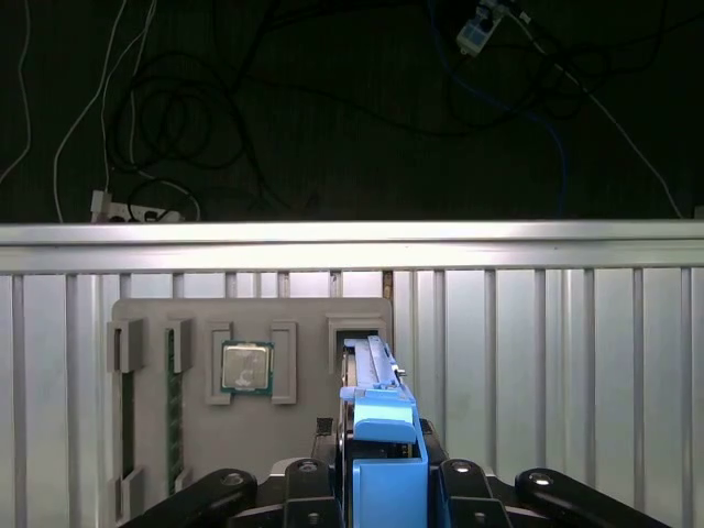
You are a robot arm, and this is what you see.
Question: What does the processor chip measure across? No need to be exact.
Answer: 4cm

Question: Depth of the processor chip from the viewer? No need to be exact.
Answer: 31cm

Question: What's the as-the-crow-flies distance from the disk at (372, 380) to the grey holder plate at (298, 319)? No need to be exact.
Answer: 16cm

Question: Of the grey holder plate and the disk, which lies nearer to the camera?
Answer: the disk

